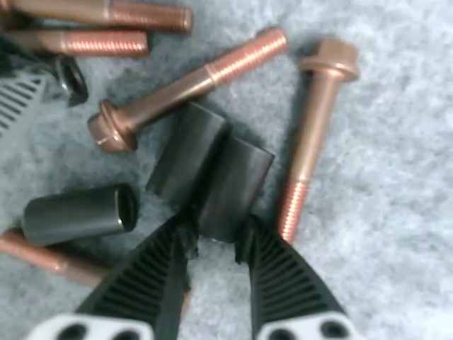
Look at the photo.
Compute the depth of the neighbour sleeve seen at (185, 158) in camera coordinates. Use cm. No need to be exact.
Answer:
11 centimetres
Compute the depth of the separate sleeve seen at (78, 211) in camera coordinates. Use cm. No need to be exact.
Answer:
11 centimetres
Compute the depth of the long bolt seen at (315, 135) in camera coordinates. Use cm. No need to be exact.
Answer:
12 centimetres
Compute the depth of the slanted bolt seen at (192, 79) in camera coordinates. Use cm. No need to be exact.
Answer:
12 centimetres
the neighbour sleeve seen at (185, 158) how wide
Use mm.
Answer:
17 millimetres
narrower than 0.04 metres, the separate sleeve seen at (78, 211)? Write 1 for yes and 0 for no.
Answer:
1
